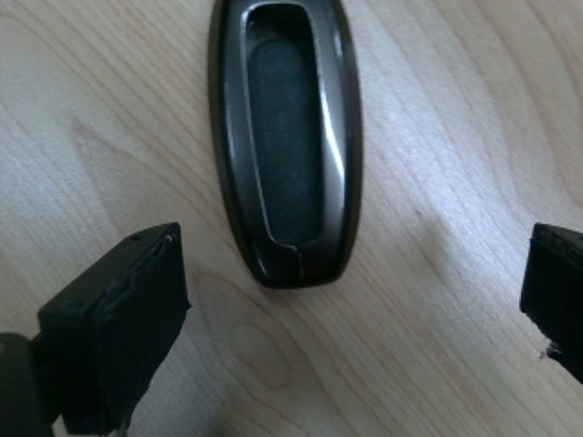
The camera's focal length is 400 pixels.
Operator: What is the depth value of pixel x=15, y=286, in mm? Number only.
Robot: 129
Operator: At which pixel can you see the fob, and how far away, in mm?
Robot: x=286, y=137, 108 millimetres
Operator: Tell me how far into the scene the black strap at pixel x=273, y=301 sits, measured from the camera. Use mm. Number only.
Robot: No black strap in view.
